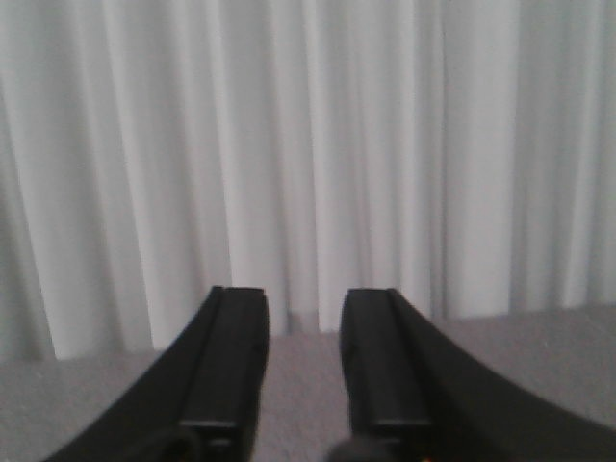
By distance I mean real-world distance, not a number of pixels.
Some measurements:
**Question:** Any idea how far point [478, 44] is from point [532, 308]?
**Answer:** 43.0 centimetres.

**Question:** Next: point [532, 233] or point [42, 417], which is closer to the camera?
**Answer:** Point [42, 417].

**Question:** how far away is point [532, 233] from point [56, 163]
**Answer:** 72.6 centimetres.

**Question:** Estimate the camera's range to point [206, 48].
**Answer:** 66.1 centimetres.

